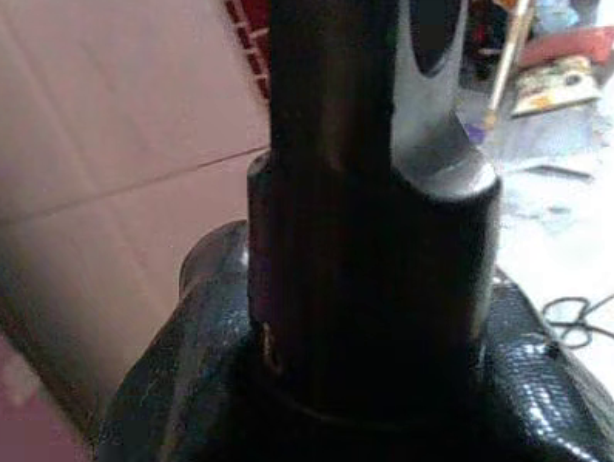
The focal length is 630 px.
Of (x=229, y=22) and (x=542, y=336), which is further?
(x=229, y=22)

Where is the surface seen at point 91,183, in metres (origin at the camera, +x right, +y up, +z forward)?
(-0.201, 0.045, 0.583)

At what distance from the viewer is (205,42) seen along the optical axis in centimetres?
48.0

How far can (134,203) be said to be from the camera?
22.99 inches

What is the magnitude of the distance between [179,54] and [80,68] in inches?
3.67

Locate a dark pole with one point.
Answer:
[367,85]

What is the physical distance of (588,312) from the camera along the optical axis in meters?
1.244

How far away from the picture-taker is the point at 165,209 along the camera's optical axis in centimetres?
57.9

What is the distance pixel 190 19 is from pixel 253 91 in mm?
72

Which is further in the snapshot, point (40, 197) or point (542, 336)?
point (40, 197)

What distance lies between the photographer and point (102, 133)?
1.807 ft

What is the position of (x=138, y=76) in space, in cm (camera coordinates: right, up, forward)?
(-13.9, 12.7, 51.2)

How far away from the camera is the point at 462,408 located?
0.198 feet

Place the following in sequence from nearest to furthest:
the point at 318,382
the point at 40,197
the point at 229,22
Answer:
the point at 318,382
the point at 229,22
the point at 40,197

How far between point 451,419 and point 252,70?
44.6 cm

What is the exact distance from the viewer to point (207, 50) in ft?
1.588

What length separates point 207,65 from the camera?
49.1 cm

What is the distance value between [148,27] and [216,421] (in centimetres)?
47.9
